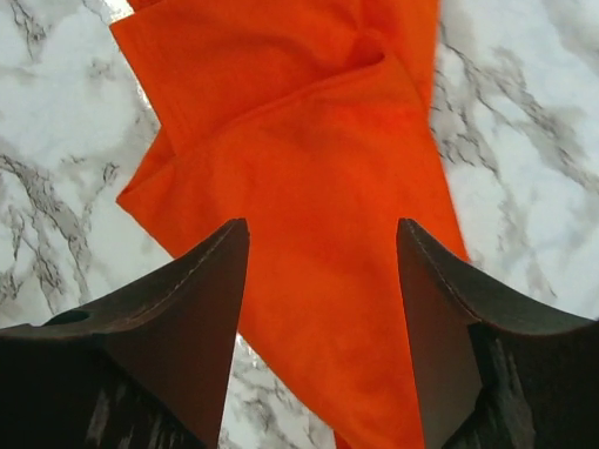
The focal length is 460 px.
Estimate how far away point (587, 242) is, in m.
0.311
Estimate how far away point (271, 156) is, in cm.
25.1
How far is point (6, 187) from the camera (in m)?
0.279
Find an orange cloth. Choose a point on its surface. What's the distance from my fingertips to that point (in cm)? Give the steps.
Where the fingertips would meet: at (321, 230), depth ≈ 14.9 cm
Orange cloth: at (278, 38), depth ≈ 24.3 cm
Forward = object depth − fingertip depth = 24.3 − 14.9 = 9.4 cm
Right of the fingertips ≈ -2.6 cm
Down from the fingertips ≈ -8.9 cm
Straight-line distance = √(forward² + right² + down²) = √(9.4² + (-2.6)² + (-8.9)²) = 13.2 cm
